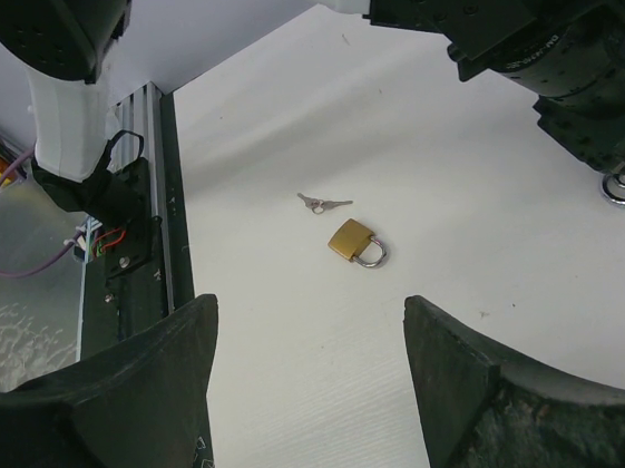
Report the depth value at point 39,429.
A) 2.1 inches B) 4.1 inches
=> A) 2.1 inches
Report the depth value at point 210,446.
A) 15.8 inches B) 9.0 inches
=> A) 15.8 inches
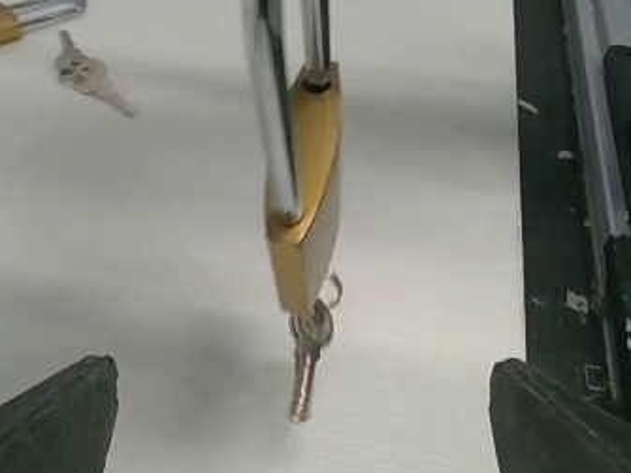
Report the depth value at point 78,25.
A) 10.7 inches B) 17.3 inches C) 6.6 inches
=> B) 17.3 inches
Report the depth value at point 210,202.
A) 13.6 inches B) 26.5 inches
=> A) 13.6 inches
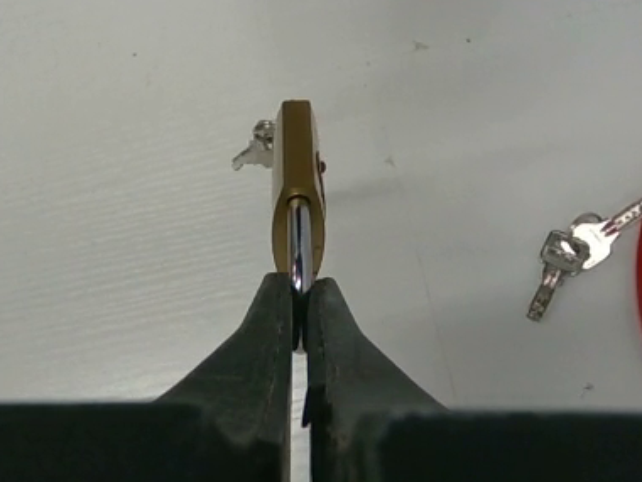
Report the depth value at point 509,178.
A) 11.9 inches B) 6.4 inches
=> A) 11.9 inches
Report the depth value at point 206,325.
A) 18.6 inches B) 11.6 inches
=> B) 11.6 inches
